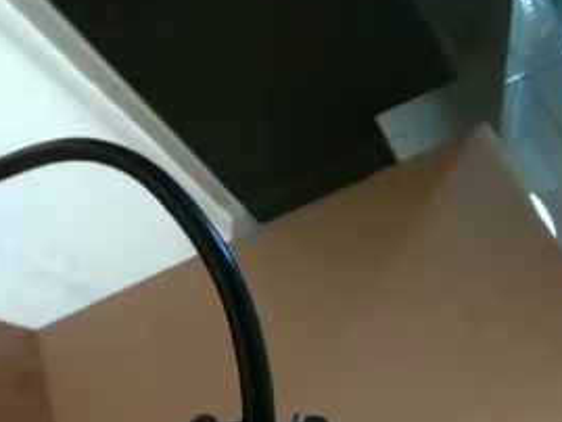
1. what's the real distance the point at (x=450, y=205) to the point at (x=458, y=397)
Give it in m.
Looks like 0.264 metres.
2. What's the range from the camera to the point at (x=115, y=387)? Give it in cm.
Close to 100.8 centimetres.
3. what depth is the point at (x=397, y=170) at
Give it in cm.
Approximately 100.8 centimetres.
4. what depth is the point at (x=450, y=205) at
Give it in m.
The camera is 0.972 metres from the point at (x=450, y=205).
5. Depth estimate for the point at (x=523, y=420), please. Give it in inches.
It's about 34.4 inches away.
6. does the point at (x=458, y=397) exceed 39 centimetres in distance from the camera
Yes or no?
Yes.
